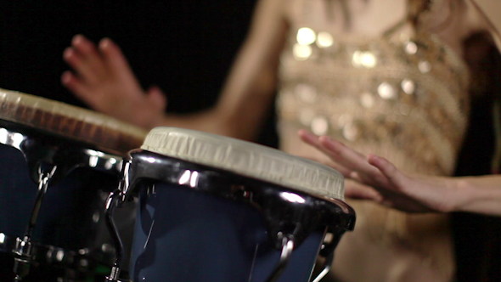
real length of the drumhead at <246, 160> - 18.0 cm.
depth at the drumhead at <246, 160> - 56.7 cm.
